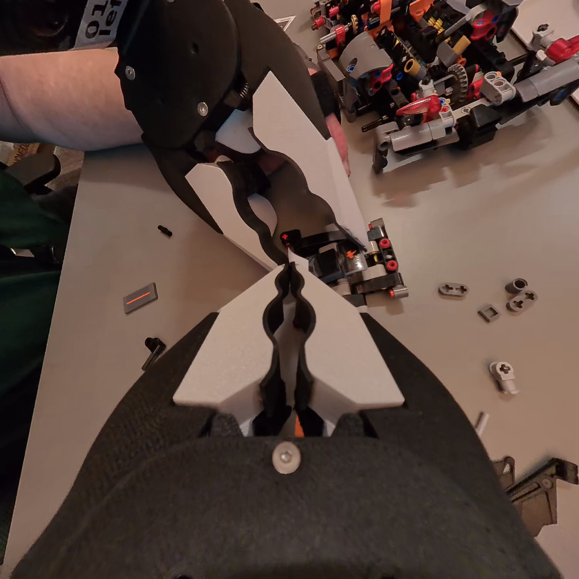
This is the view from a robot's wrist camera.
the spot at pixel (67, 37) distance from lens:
9.1 centimetres
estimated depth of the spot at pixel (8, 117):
26.5 centimetres
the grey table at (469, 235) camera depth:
16.1 centimetres
